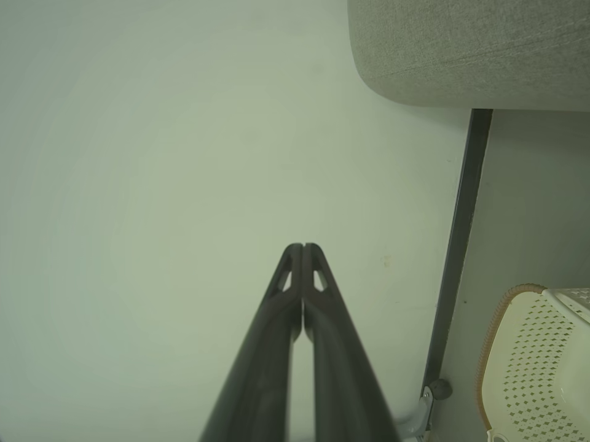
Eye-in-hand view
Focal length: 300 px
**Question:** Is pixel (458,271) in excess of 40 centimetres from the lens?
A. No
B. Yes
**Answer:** B

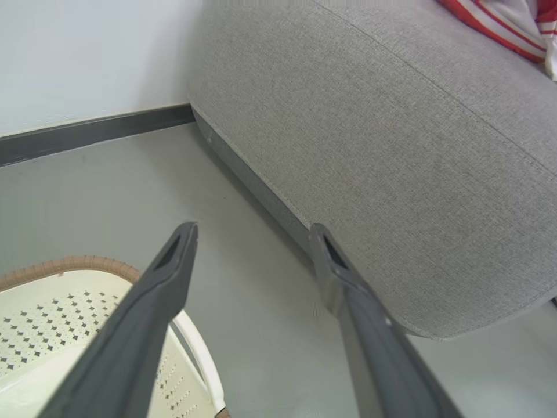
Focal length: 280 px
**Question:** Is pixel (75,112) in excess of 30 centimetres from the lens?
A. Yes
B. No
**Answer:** A

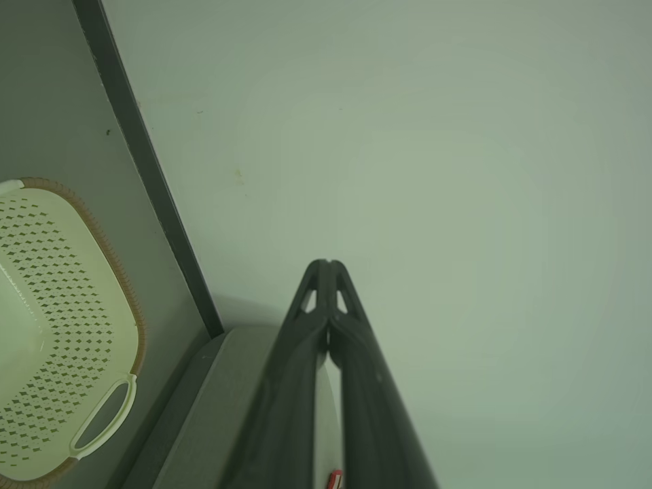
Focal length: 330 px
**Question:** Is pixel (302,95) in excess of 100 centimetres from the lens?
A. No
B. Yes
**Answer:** A

